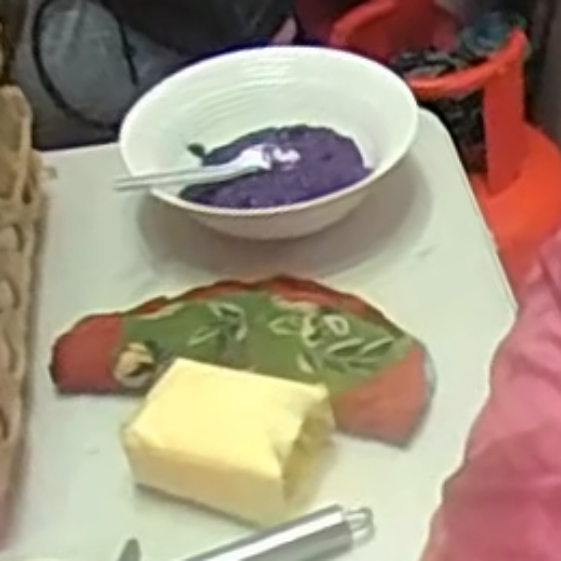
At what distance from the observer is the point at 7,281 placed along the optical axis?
2.214 feet

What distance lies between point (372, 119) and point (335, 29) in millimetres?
581

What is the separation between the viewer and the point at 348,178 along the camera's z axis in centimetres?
77.4

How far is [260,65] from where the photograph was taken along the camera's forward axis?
2.656 feet

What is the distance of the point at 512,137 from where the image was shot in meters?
1.303

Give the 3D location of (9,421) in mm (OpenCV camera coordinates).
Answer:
(-130, 68, 622)

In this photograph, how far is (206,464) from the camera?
1.907 ft

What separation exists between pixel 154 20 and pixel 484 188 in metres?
0.466

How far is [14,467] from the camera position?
2.055 ft

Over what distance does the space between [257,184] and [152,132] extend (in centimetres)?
7.8

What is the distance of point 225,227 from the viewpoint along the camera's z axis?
716 millimetres

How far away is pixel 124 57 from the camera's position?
97.6 cm

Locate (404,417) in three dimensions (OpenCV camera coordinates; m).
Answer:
(0.061, 0.067, 0.620)

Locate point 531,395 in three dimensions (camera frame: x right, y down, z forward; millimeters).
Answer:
(74, 34, 366)

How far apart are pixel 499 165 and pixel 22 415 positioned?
30.79 inches

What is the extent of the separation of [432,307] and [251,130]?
0.600 ft

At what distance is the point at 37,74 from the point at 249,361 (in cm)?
42.7

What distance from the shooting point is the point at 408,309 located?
707 millimetres
